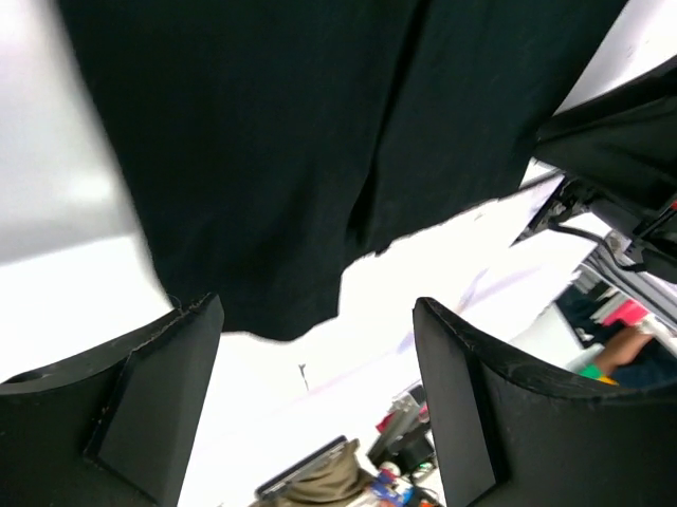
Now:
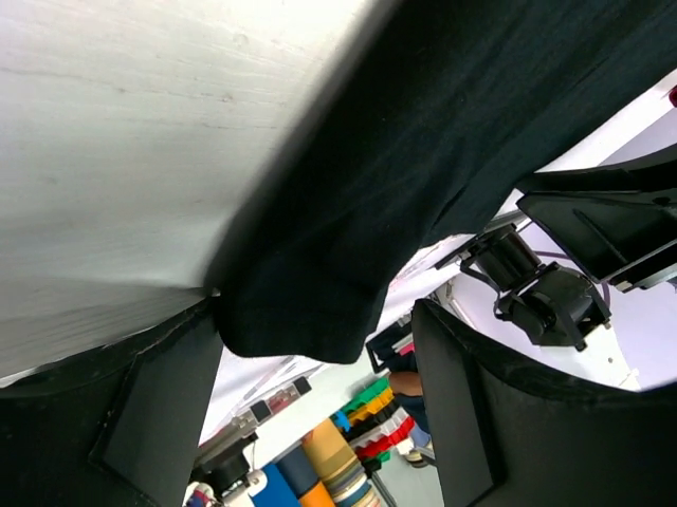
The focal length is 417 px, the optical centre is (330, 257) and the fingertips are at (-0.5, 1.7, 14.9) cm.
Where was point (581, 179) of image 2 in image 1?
[603, 104]
